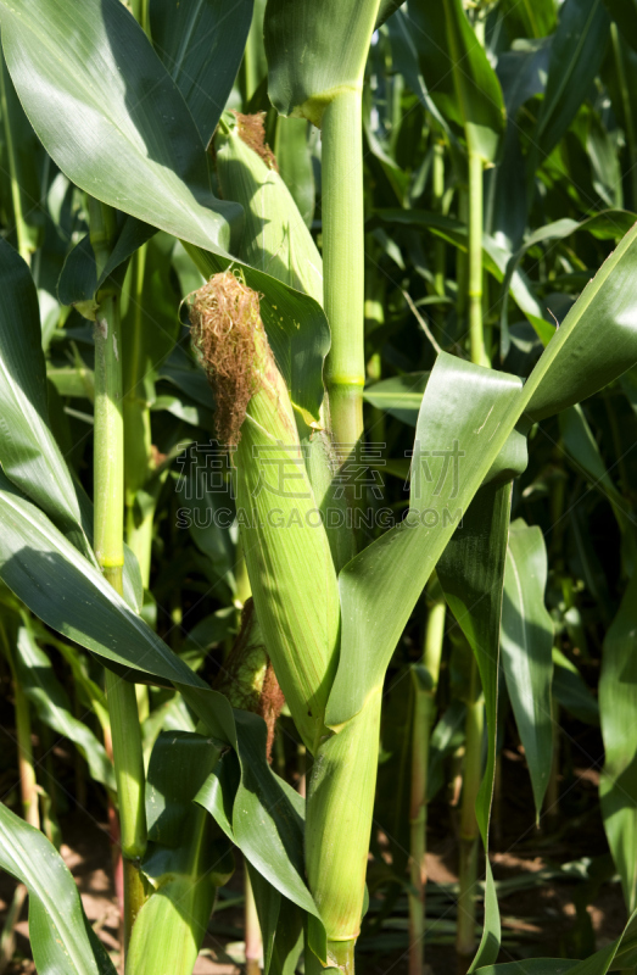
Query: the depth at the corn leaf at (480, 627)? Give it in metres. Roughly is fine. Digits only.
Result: 0.65
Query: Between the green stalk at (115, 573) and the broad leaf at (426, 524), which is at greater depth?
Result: green stalk
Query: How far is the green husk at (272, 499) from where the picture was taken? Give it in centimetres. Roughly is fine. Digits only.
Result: 60
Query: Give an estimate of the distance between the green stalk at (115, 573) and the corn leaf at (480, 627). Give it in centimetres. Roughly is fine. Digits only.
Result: 25
